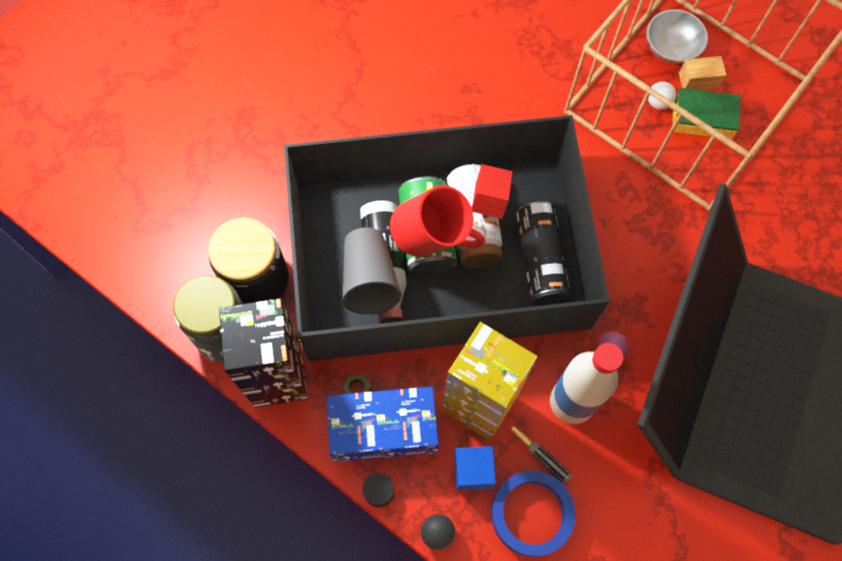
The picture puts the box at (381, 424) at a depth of 43.3 inches.
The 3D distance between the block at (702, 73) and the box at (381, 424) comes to 27.2 inches.
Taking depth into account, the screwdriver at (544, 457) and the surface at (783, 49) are 28.7 inches apart.
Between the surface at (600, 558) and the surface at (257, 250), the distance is 22.5 inches.
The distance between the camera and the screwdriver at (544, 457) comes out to 44.8 inches.
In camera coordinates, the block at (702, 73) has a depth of 51.3 inches.
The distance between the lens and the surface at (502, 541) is 43.7 inches.
